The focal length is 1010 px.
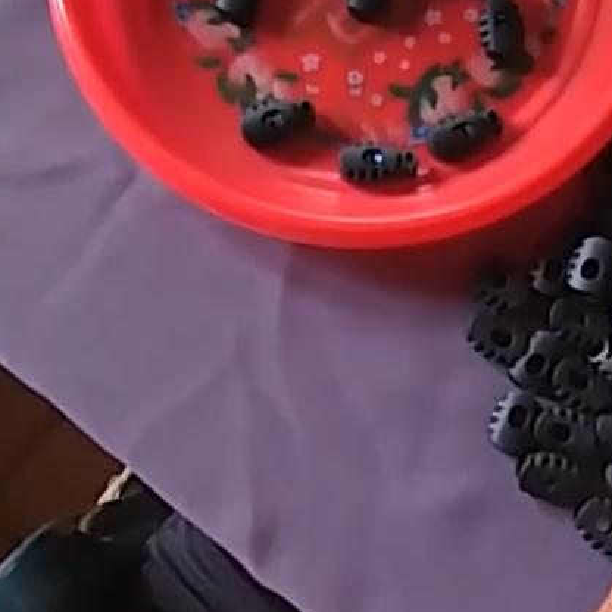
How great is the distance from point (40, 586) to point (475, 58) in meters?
0.266

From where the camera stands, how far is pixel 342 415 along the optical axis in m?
0.374

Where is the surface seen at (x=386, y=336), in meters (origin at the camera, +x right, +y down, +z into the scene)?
(0.030, 0.011, 0.378)

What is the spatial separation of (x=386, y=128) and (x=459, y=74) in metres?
0.036

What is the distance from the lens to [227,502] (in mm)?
367

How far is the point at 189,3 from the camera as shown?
397 mm

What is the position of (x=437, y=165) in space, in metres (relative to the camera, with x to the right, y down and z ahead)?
(0.050, -0.053, 0.380)

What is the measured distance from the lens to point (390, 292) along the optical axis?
380 millimetres

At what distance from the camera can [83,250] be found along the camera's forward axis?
0.383 metres

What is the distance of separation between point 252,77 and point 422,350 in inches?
4.91

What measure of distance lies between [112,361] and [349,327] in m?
0.089

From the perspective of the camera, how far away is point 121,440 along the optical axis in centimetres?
37.5

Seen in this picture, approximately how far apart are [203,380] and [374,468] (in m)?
0.071

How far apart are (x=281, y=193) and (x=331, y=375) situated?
7.1cm

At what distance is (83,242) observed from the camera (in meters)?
0.384

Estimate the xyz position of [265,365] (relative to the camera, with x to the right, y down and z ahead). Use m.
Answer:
(-0.015, 0.022, 0.376)

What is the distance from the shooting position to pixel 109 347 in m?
0.379

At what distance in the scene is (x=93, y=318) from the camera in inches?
15.00
